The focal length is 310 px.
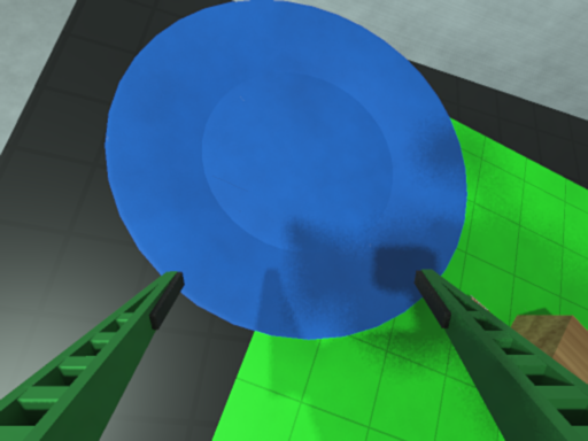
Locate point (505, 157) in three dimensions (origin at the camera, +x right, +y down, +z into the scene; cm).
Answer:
(20.1, -5.9, 29.6)

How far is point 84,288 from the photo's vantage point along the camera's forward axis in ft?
0.596

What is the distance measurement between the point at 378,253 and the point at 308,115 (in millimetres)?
121

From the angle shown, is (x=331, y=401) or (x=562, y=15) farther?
(x=562, y=15)

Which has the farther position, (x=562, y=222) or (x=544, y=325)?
(x=562, y=222)

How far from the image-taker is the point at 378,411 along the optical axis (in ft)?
0.665

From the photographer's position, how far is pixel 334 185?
23.7 centimetres

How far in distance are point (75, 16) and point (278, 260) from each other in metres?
0.232

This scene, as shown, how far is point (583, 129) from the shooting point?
0.338m

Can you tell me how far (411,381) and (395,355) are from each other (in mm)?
20

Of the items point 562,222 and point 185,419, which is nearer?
point 185,419

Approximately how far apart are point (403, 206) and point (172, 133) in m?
0.177

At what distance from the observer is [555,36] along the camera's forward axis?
0.544 meters

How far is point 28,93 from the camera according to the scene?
1041 millimetres

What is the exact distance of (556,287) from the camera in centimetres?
26.8

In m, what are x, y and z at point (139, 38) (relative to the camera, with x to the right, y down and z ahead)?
(-0.117, -0.138, 0.236)

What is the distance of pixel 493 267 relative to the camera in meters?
0.257
